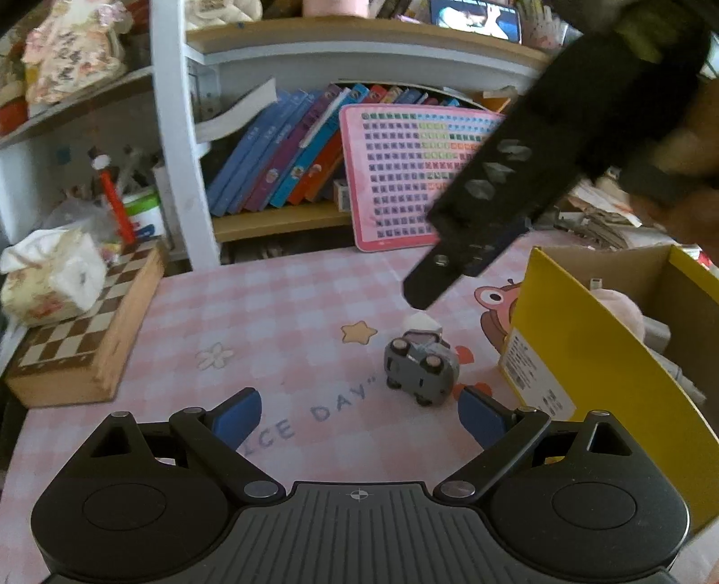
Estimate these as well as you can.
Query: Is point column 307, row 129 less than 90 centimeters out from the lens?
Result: yep
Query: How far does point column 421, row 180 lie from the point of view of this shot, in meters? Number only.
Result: 0.465
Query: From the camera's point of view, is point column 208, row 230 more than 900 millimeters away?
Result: nope
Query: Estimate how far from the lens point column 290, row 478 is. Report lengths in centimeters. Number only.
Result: 20.7
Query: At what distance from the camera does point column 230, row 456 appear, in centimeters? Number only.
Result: 7.0
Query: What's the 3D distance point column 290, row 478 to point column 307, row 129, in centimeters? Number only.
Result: 46.5
